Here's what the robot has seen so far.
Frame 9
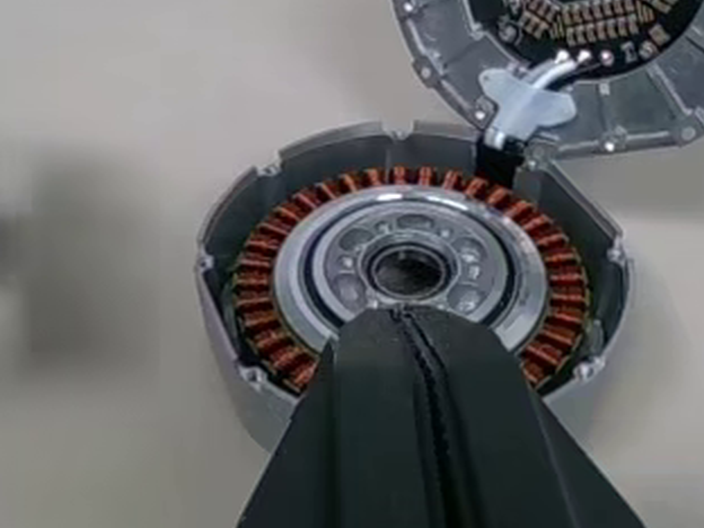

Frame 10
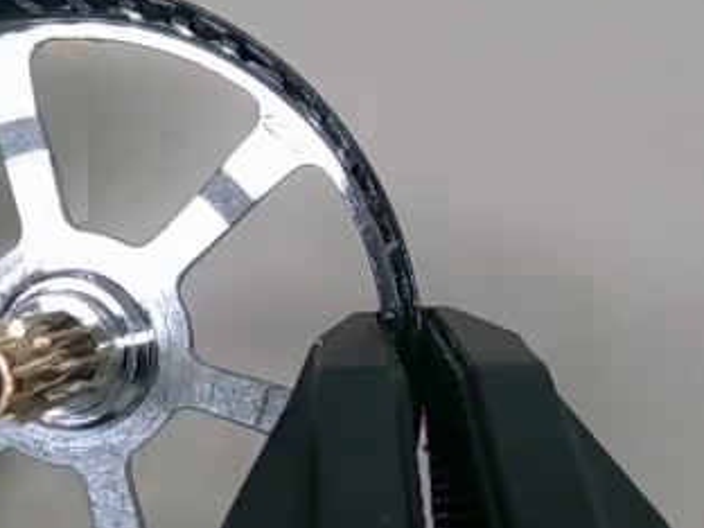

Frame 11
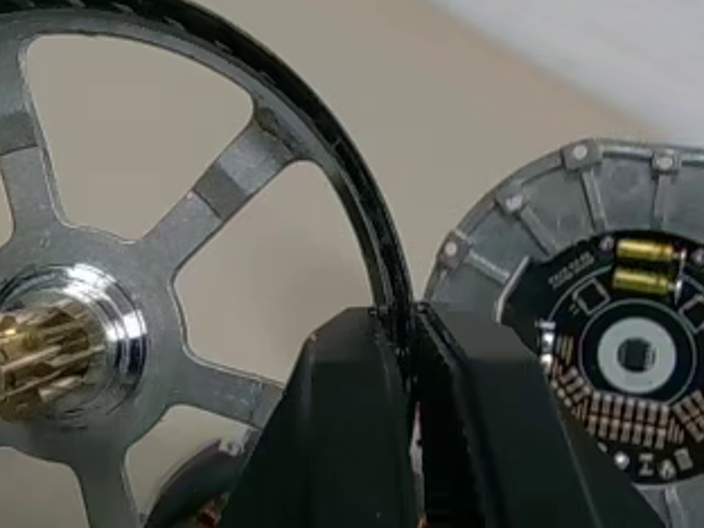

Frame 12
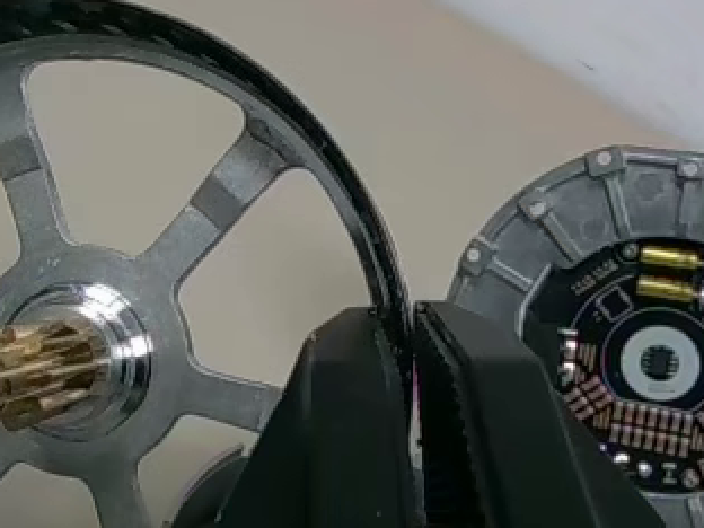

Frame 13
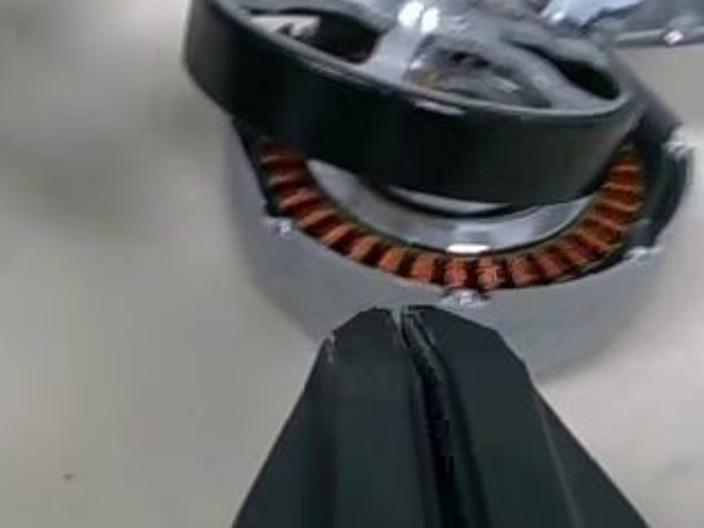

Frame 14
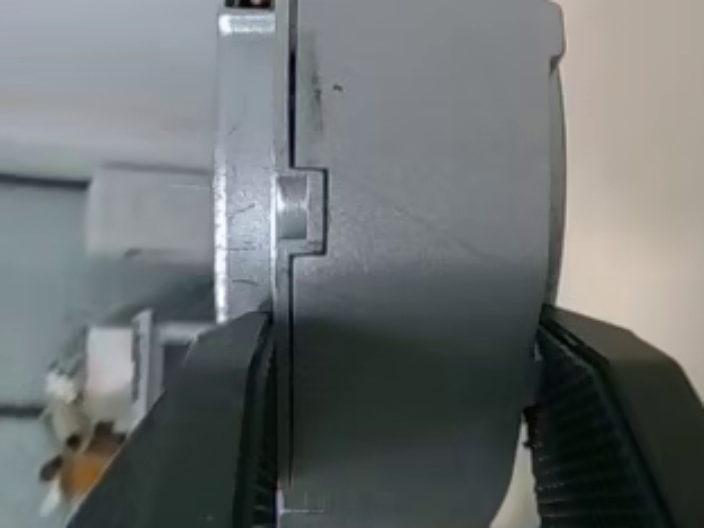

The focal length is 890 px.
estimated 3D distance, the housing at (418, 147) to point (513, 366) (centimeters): 2.5
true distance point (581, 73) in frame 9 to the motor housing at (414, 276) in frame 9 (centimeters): 6.3
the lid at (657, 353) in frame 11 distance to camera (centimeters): 19.1
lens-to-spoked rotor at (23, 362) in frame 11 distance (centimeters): 8.4
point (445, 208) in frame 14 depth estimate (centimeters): 8.8
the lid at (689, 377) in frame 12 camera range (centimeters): 19.0
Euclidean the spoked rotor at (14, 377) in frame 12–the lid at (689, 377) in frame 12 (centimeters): 14.6
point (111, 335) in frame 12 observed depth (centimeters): 10.0
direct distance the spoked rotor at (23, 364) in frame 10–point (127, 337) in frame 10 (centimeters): 1.3
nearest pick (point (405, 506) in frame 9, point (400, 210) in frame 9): point (405, 506) in frame 9
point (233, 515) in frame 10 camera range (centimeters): 6.9
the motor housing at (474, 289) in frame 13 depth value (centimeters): 15.2
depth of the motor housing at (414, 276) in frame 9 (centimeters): 19.6
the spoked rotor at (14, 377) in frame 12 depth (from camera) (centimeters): 8.8
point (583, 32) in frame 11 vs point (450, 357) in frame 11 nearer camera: point (450, 357) in frame 11
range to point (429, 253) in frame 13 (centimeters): 15.7
